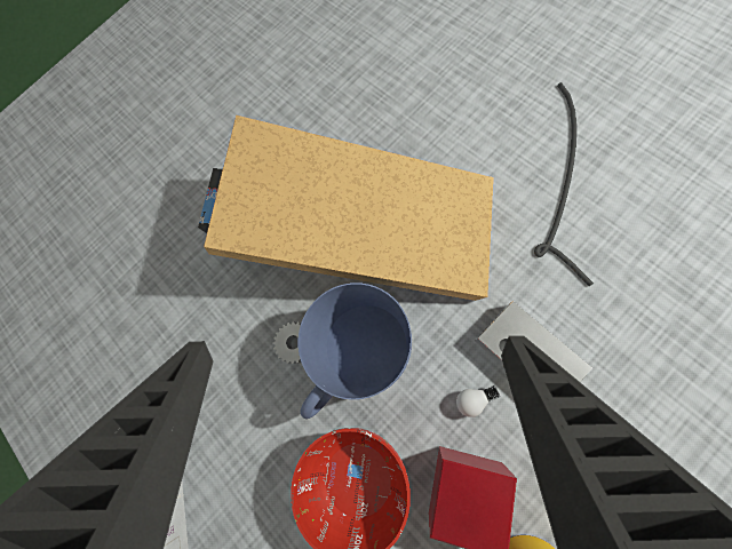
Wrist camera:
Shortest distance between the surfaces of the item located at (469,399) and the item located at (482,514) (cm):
3
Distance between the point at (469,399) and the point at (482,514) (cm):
9
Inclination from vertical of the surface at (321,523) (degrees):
25
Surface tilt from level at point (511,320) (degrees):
0
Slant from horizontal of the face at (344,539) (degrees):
66
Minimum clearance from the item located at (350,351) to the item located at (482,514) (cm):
7
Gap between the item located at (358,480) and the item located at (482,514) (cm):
2
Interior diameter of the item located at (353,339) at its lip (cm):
9
